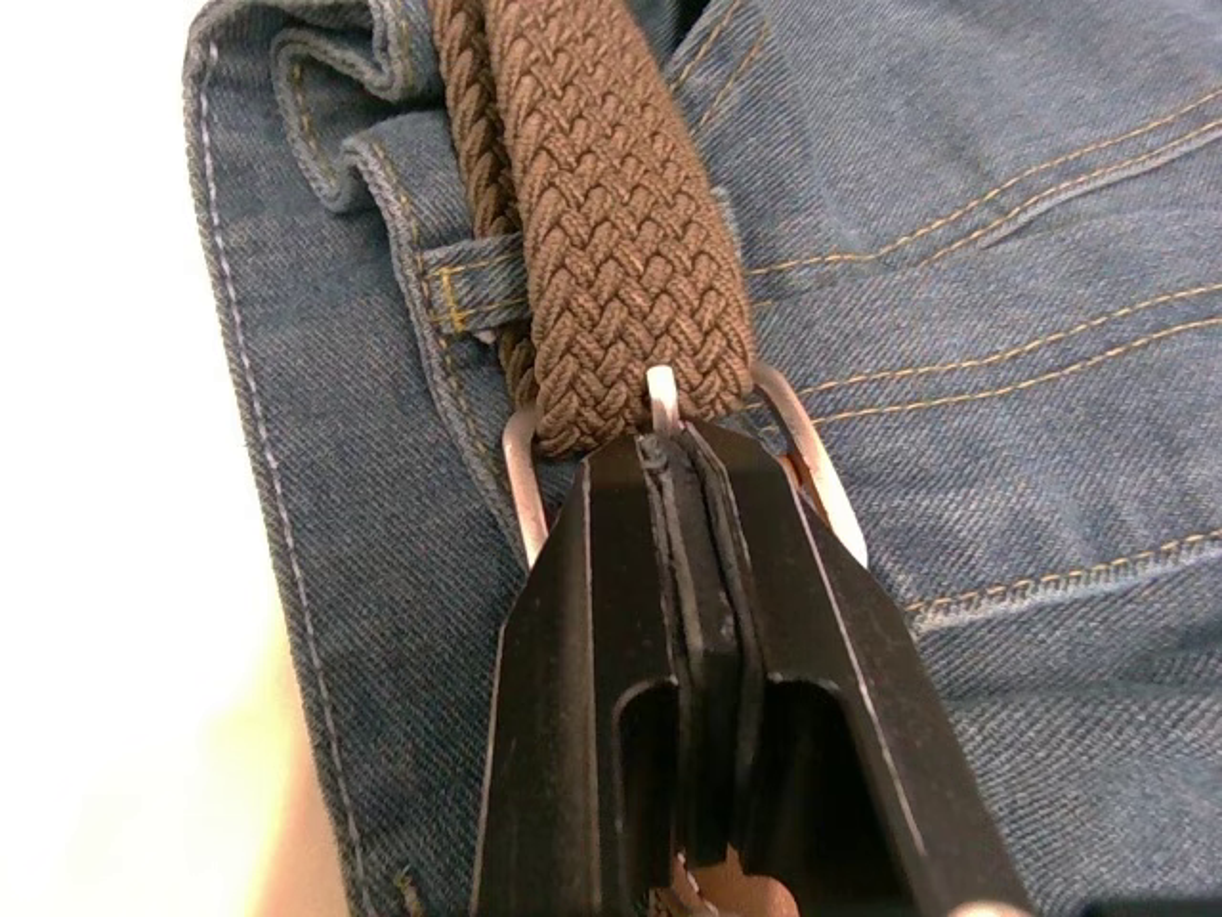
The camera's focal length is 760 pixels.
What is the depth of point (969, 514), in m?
0.114
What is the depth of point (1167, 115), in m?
0.167
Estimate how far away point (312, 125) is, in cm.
12.7
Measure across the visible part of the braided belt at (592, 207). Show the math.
Physical span ≈ 3.4 cm
Opposite edges: (474, 234), (709, 182)
Apparent span = sqrt((709 - 474)^2 + (234 - 182)^2) = 241 px
